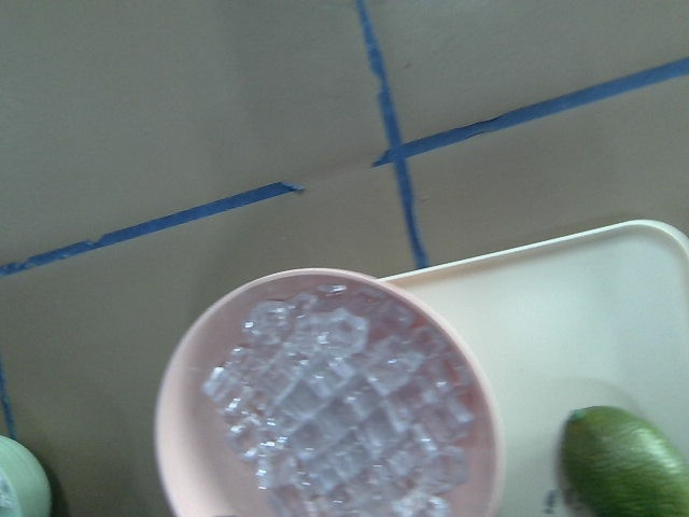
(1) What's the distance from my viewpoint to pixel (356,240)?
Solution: 375 mm
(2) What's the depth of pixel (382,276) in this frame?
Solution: 370 mm
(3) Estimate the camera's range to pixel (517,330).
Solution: 347 mm
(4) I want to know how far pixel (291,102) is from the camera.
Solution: 381 mm
